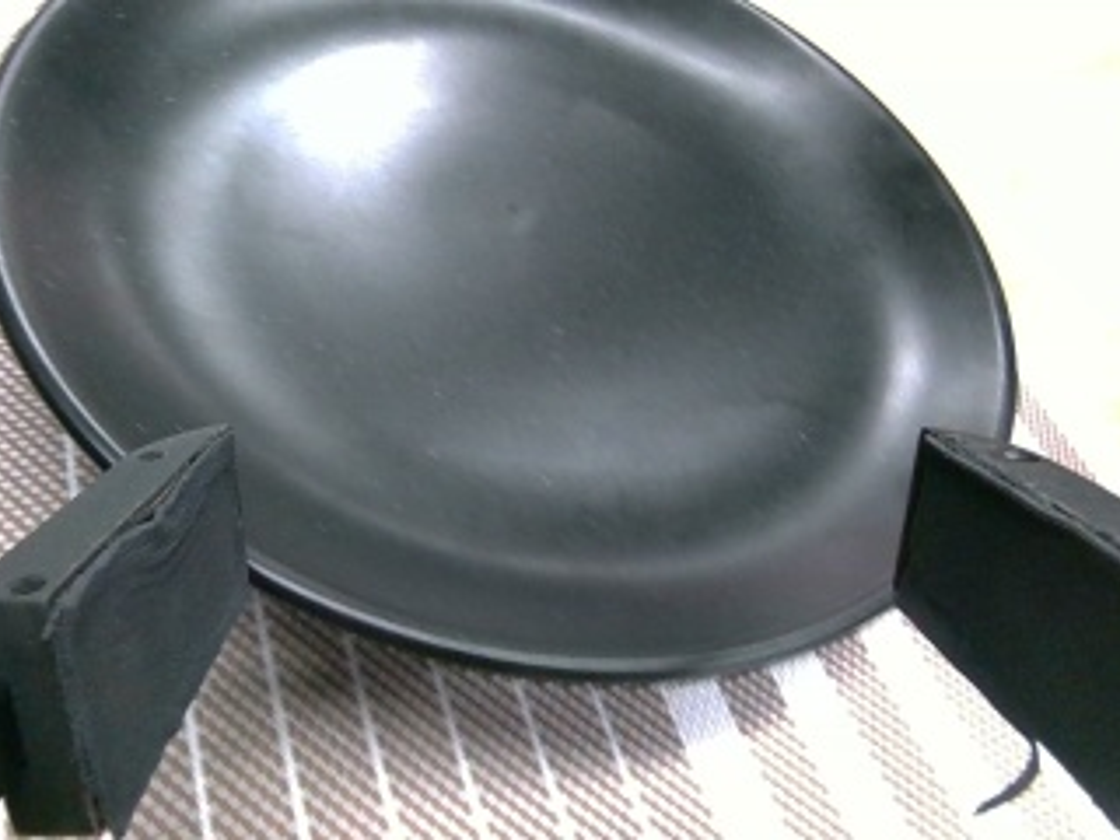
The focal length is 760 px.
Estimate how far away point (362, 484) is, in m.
0.132
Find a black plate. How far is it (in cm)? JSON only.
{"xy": [537, 250], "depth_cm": 17.8}
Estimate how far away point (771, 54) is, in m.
0.213
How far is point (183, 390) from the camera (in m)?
0.126
